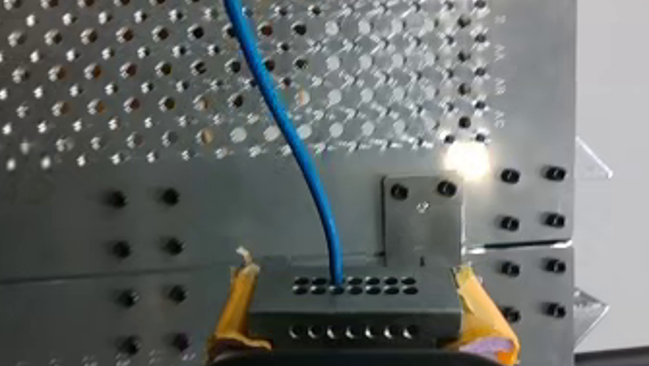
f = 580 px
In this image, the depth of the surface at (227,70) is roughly 35.2 centimetres.
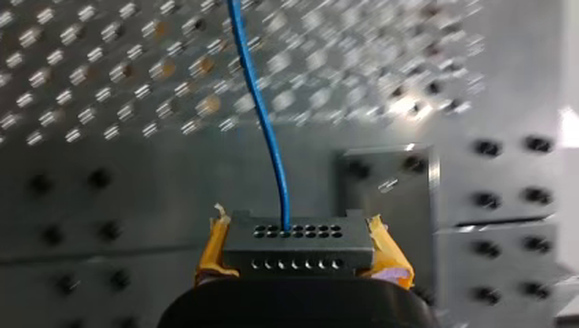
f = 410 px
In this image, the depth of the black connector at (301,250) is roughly 11.2 centimetres.
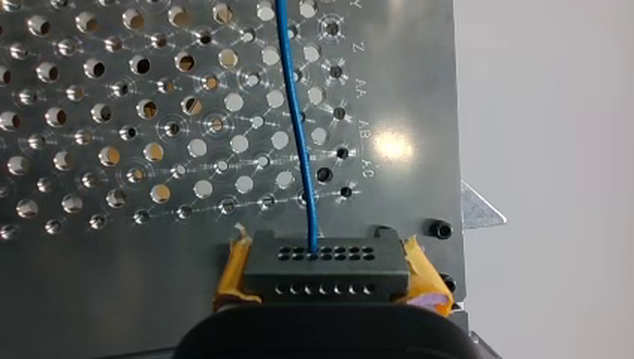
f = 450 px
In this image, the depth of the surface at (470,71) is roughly 25.4 centimetres.
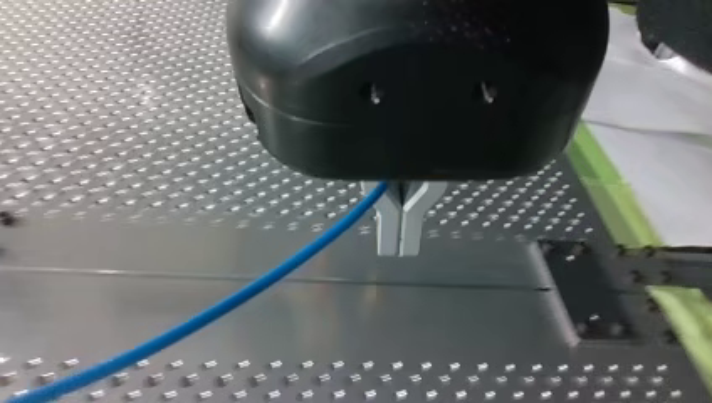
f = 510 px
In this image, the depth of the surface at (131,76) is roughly 53.1 centimetres.
